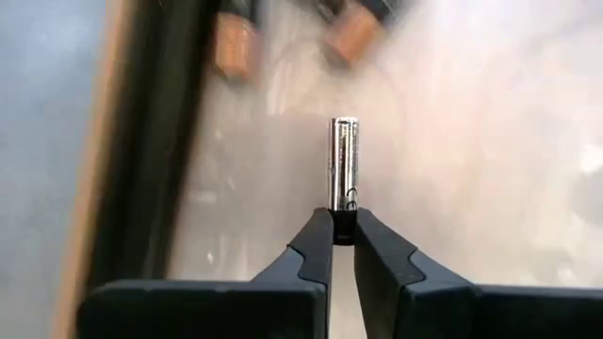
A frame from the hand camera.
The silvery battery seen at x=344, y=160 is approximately 0.4 inches in width.
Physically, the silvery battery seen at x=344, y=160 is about 1.3 inches in length.
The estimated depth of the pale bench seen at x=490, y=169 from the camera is 4.6 inches.
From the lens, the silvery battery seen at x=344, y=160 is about 4.1 inches away.
